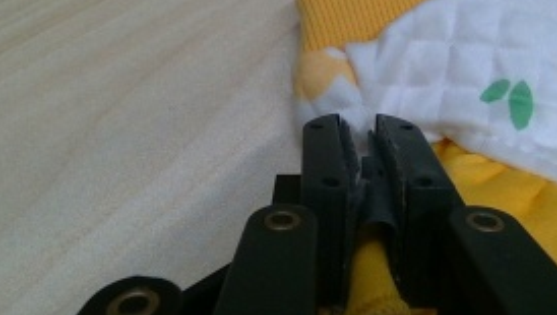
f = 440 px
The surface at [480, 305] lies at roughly 57 millimeters from the camera.
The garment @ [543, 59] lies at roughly 96 millimeters from the camera.
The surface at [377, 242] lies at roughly 83 millimeters from the camera.
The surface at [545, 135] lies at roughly 92 millimeters from the camera.
